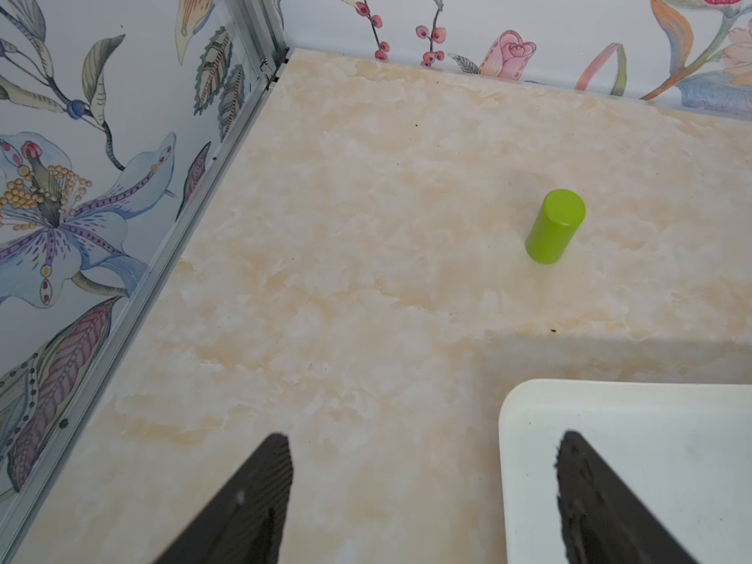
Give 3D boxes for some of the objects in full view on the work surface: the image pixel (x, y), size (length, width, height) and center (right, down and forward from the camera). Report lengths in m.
- green cylinder: [561, 212]; [0.029, 0.028, 0.058]; [0.132, -0.037, 0.283] m

